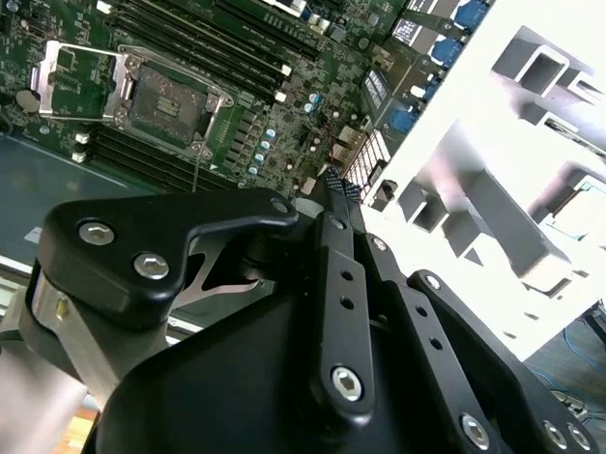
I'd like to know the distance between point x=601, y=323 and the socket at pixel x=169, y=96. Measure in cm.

131.5cm.

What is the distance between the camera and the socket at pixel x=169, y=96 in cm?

33.1cm.

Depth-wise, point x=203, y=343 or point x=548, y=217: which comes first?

Point x=203, y=343.

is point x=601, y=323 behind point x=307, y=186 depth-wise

Yes.

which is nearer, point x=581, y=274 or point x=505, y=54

Point x=505, y=54.

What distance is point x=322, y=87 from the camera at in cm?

32.5cm.

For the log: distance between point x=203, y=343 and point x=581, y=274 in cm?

52.1cm.

